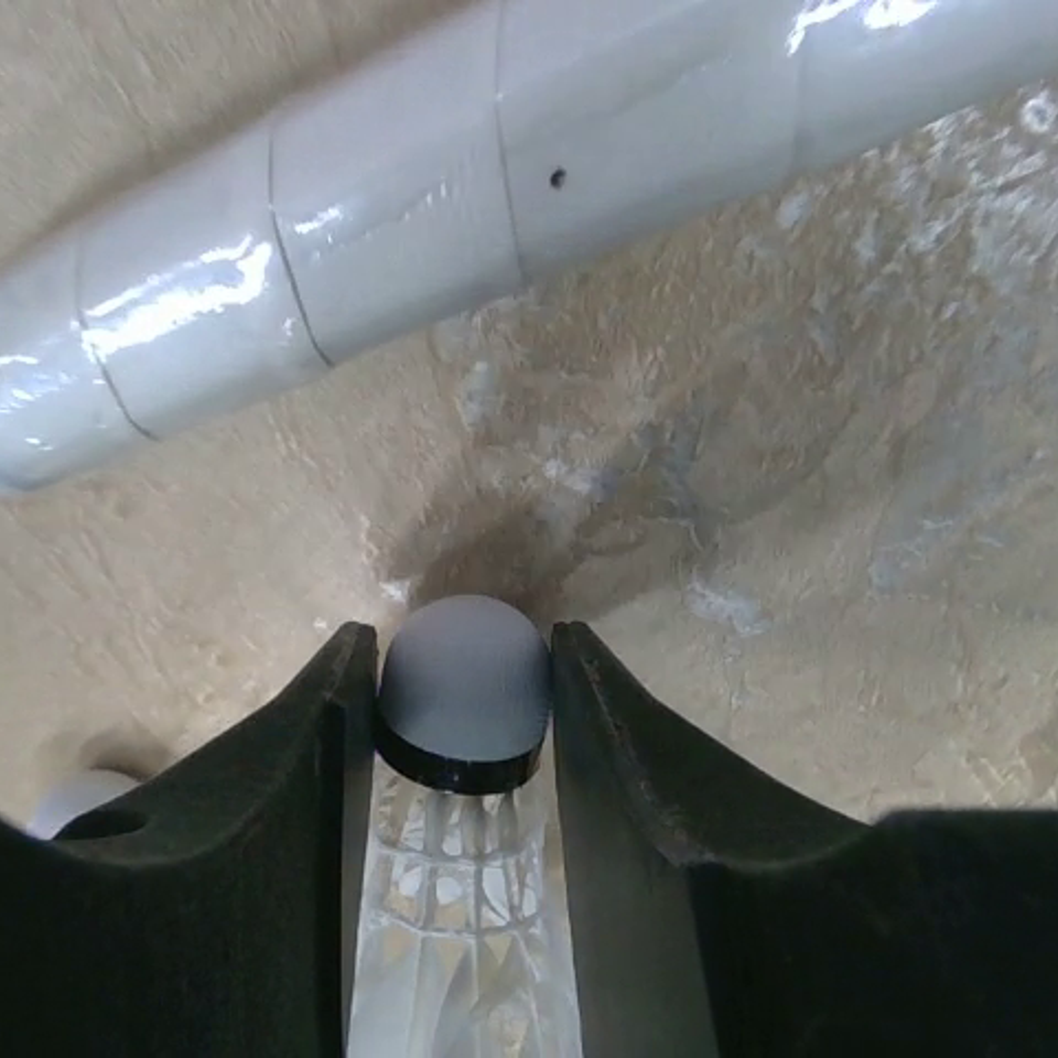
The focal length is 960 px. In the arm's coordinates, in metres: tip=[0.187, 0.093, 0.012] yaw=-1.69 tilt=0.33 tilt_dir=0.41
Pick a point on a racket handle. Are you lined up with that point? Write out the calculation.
Racket handle: at (406, 197)
Spot straight below the gripper: (466, 642)
Error right in the image ≈ -0.002 m
Error up in the image ≈ 0.073 m
Image right, in the arm's axes = (cos(yaw), sin(yaw)) = (cos(-1.69), sin(-1.69)) = (-0.119, -0.993)
Image up, in the arm's axes = (-sin(yaw), cos(yaw)) = (0.993, -0.119)
Move = error right × image right + error up × image up = -0.002 × (-0.119, -0.993) + 0.073 × (0.993, -0.119) = (0.073, -0.007) m
New position = tip + move = (0.187, 0.093) + (0.073, -0.007) = (0.260, 0.086) m
Length of the move = √(0.073² + (-0.007)²) = 0.073 m
Lined up (within 0.02 m)? 0.073 ≥ 0.02, so no
